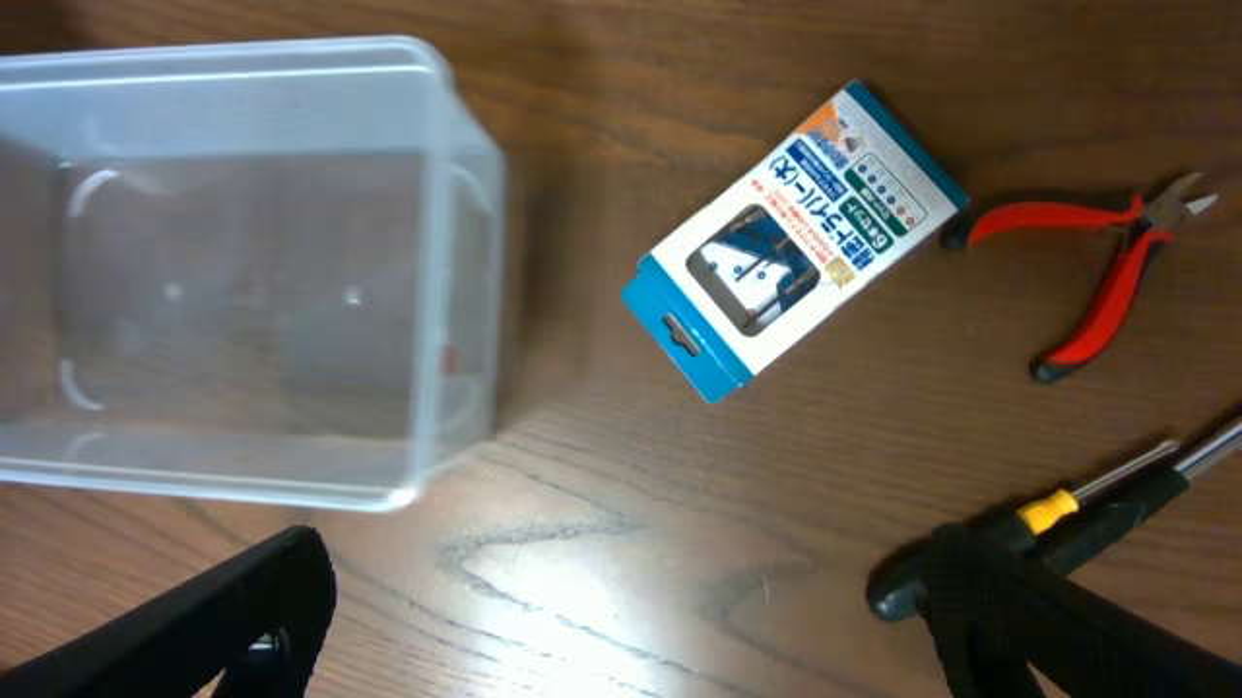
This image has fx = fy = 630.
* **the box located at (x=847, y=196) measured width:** 72 mm
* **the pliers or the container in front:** the pliers
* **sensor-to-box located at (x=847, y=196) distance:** 282 mm
